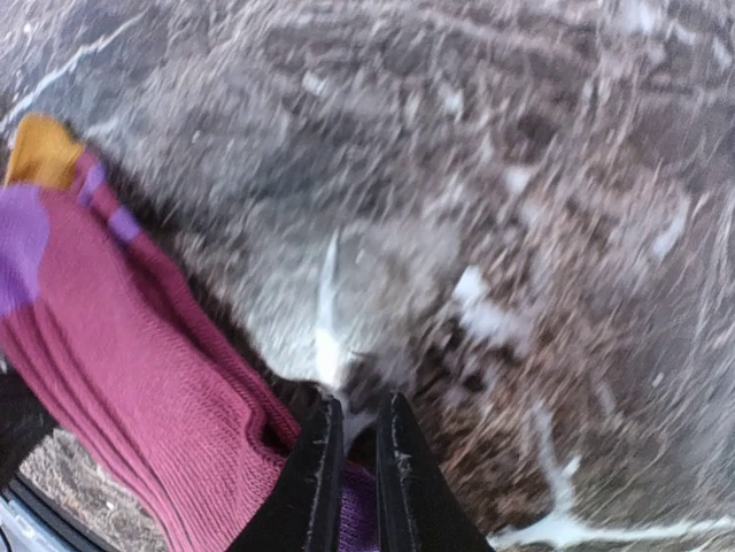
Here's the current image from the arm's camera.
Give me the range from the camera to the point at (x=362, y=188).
0.084 meters
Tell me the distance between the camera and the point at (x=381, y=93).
0.079 meters
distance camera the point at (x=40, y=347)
0.107 meters
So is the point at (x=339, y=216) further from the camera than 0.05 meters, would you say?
yes
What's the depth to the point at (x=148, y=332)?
0.093 meters
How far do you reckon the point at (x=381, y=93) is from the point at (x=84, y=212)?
0.092 meters
